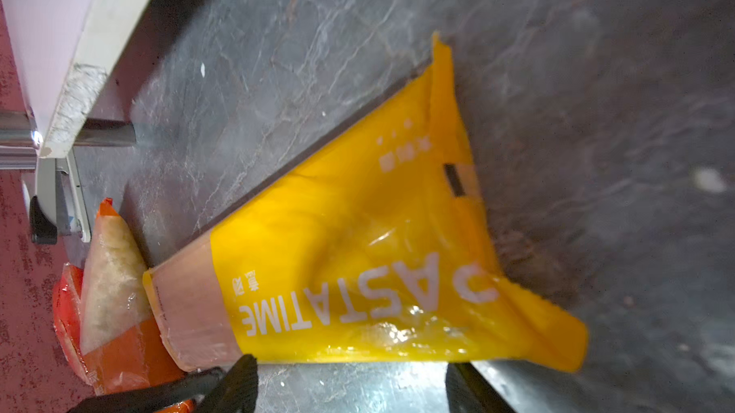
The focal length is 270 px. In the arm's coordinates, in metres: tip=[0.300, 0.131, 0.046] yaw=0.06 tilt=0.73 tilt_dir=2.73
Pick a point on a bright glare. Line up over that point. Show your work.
Bright glare: pixel (423, 378)
Where the gripper would land: (357, 359)
Offset right in the picture ≈ 0.014 m
Offset up in the picture ≈ -0.018 m
Picture right, in the arm's axes = (cos(yaw), sin(yaw)) = (cos(0.06), sin(0.06)) = (0.998, 0.060)
Picture up, in the arm's axes = (-sin(yaw), cos(yaw)) = (-0.060, 0.998)
Move = offset right · picture right + offset up · picture up = 0.014 · (0.998, 0.060) + (-0.018) · (-0.060, 0.998) = (0.015, -0.017) m
New position = tip + move = (0.300, 0.131) + (0.015, -0.017) = (0.315, 0.114) m
Distance to move = √(0.015² + (-0.017)²) = 0.023 m
Lined up before the move (within 0.02 m)? 0.023 ≥ 0.02, so no
